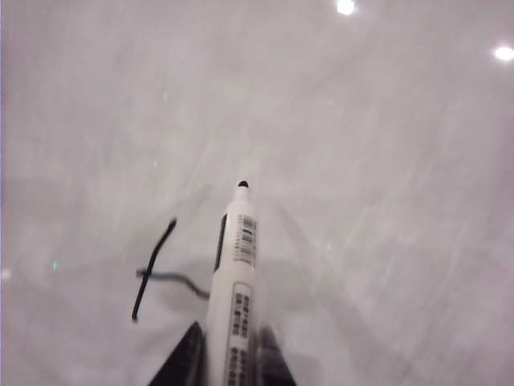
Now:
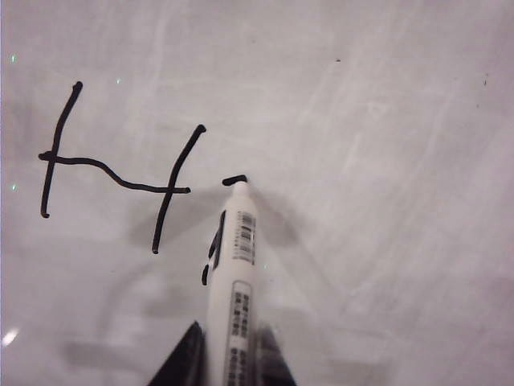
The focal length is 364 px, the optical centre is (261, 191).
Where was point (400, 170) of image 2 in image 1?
[427, 288]
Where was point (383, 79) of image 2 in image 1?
[407, 220]
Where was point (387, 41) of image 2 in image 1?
[408, 193]
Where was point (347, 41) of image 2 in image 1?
[377, 193]
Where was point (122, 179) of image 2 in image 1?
[200, 293]
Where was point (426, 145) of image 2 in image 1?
[447, 270]
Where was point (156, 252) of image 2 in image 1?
hidden
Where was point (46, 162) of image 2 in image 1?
[141, 279]
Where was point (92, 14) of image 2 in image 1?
[189, 176]
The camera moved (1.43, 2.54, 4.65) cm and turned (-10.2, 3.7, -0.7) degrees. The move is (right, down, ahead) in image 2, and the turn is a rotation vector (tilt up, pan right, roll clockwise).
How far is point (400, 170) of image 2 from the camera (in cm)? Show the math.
Same point in image 1: (427, 288)
Lens distortion: small
Without the rotation = (427, 288) rotated by (10.2, -3.7, 0.7) degrees = (394, 221)
Disparity in y = 221 - 170 = 51 px
Pixels from centre = 221 - 191 = 30 px
Depth = (focal length * move down - pixels from centre * move ahead) / disparity = (364 * 2.54 - 30 * 4.65) / 51 = (924.56 - 139.5) / 51 = 785.06 / 51 = 15.4 cm
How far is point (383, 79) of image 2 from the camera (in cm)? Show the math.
Same point in image 1: (407, 220)
Lens distortion: small
Without the rotation = (407, 220) rotated by (10.2, -3.7, 0.7) degrees = (381, 157)
Disparity in y = 157 - 79 = 78 px
Pixels from centre = 157 - 191 = -34 px
Depth = (focal length * move down - pixels from centre * move ahead) / disparity = (364 * 2.54 - (-34) * 4.65) / 78 = (924.56 - (-158.1)) / 78 = 1082.66 / 78 = 13.9 cm
